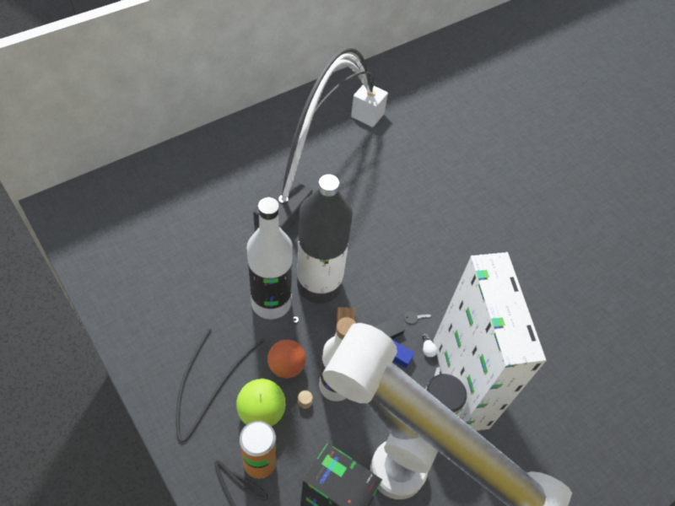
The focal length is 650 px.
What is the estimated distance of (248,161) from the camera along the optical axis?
1.424 meters

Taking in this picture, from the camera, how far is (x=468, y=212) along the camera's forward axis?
4.561 ft

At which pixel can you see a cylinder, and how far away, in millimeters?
[305, 399], 1111 millimeters

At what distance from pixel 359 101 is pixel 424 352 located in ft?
1.995

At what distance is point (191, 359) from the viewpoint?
115.3 centimetres

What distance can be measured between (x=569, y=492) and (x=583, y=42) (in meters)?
1.257

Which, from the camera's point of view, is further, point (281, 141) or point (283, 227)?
point (281, 141)

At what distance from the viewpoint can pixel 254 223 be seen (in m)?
1.320

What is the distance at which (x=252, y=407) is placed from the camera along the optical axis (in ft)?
3.435

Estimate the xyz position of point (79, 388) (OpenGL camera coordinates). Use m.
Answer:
(-0.822, -0.432, -2.061)

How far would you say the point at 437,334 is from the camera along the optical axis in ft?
3.884

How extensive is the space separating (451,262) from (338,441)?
1.432 ft

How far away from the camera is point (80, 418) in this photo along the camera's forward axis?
6.587ft

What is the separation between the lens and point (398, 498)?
104.6 centimetres

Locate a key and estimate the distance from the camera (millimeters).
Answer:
(413, 317), 1236 millimeters

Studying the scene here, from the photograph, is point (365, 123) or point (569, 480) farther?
point (365, 123)

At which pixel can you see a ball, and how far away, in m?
(286,358), 1.105 m

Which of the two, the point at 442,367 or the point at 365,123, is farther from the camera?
the point at 365,123

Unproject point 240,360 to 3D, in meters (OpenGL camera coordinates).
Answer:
(-0.175, -0.193, -1.159)

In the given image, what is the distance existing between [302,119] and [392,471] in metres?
0.627
